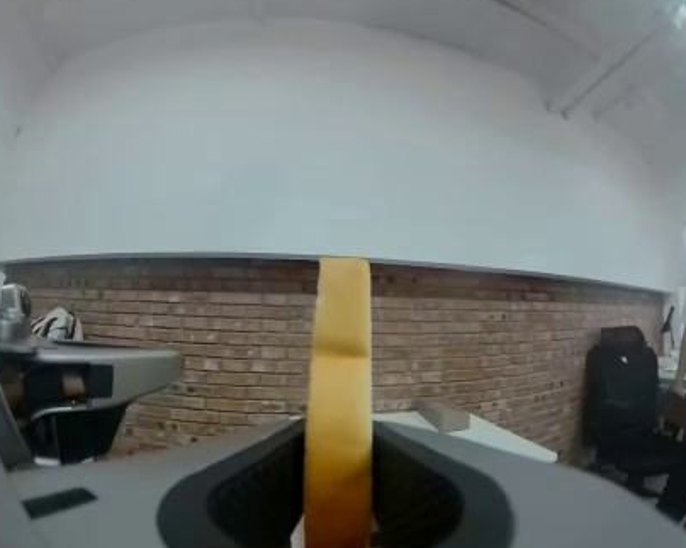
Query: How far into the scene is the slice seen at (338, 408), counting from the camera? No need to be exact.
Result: about 9 centimeters
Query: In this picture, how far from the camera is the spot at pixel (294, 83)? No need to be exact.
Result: about 117 centimeters
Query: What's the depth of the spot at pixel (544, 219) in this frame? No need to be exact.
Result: about 120 centimeters
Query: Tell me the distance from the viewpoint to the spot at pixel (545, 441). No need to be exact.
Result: about 107 centimeters
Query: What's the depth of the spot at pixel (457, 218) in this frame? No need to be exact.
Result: about 112 centimeters
